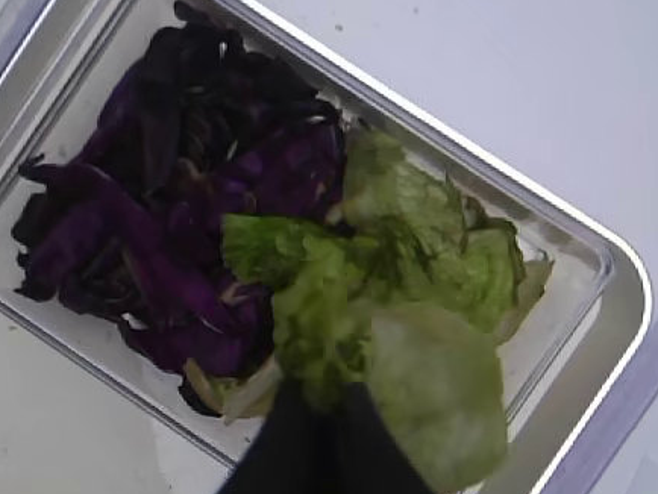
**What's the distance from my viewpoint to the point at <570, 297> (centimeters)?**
approximately 29.6 centimeters

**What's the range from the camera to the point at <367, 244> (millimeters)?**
approximately 261 millimeters

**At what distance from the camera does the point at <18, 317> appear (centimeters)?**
approximately 30.5 centimeters

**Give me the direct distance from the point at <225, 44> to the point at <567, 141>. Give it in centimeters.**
approximately 14.0 centimeters

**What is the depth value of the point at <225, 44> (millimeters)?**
approximately 279 millimeters

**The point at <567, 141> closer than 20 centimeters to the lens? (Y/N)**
N

